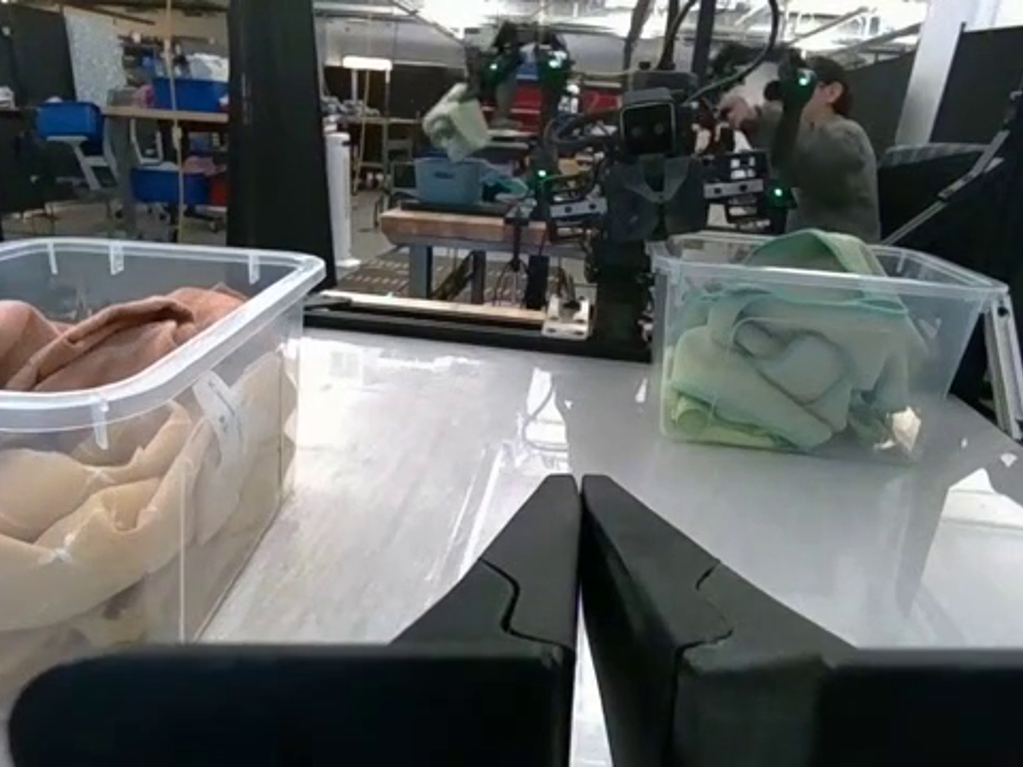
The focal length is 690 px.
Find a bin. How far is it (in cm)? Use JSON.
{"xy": [806, 358], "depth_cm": 53.5}
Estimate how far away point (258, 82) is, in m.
3.259
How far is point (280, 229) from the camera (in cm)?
350.3
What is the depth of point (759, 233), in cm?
59.0
